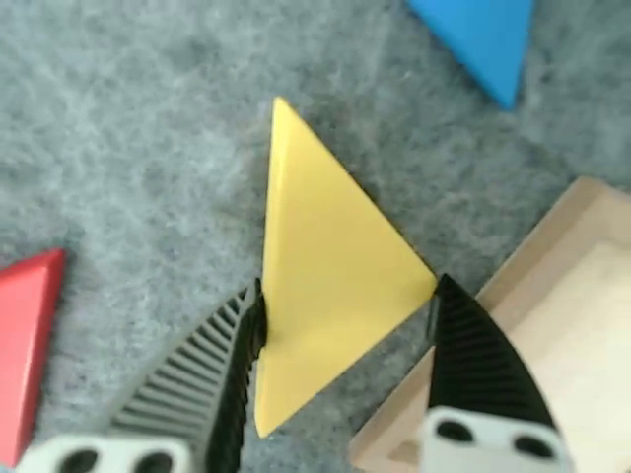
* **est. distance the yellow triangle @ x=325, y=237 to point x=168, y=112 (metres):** 0.05
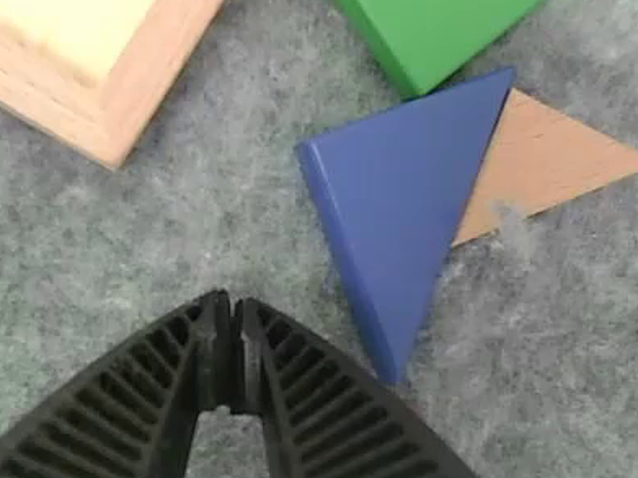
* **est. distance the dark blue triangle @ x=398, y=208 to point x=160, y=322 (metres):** 0.05
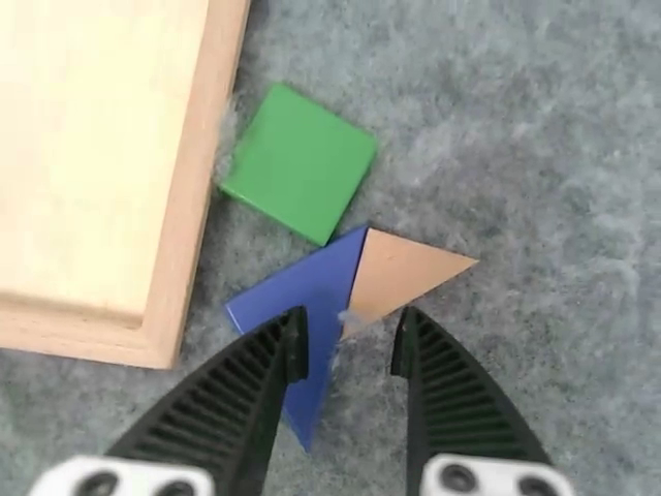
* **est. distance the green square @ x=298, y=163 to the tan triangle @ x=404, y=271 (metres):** 0.04
